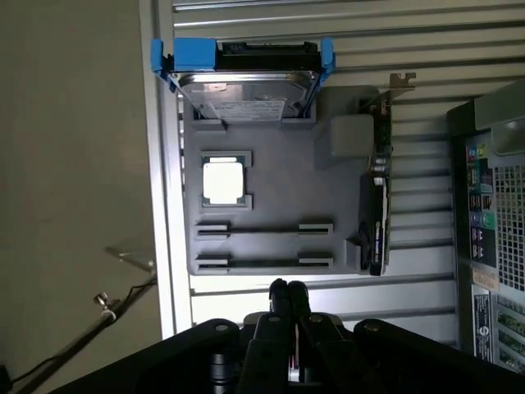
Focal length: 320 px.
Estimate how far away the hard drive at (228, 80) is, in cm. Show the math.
Physical size ≈ 10.9 cm
Edge pixels: (165, 80), (323, 81)
Size in pixels = √((323 − 165)² + (81 − 80)²) = 158 px
Depth = focal length × physical size ÷ size in pixels = 320 × 10.9 ÷ 158 = 22.1 cm
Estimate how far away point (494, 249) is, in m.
0.308
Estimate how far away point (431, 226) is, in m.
0.362
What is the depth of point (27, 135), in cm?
126.5
